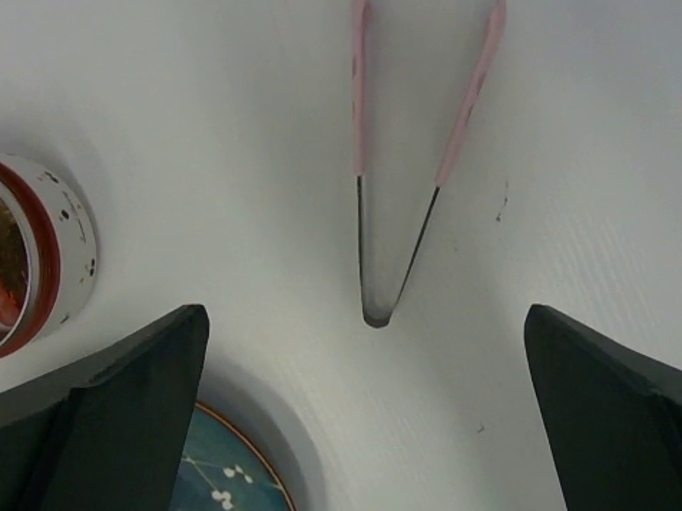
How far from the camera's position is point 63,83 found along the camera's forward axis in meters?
0.332

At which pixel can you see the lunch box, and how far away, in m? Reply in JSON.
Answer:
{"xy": [50, 241], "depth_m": 0.300}

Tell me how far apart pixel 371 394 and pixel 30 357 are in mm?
215

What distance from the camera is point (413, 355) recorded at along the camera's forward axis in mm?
320

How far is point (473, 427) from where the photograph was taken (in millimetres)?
320

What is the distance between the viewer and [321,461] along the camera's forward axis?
0.338m

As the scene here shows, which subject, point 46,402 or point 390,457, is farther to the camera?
point 390,457

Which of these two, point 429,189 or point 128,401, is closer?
point 128,401

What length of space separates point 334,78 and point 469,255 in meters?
0.122

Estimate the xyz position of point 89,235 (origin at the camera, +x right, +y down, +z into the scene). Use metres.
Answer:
(-0.145, -0.012, 0.332)

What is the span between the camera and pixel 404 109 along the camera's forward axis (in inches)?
11.89

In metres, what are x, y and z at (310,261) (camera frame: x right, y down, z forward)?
(-0.017, 0.003, 0.322)

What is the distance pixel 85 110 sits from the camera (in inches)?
13.07

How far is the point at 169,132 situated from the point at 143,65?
0.041m

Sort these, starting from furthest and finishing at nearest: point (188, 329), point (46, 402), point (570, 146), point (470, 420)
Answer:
point (470, 420) > point (570, 146) > point (188, 329) > point (46, 402)

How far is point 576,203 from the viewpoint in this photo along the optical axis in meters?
0.294

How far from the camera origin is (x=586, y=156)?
0.290 m

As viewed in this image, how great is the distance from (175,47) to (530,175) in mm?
210
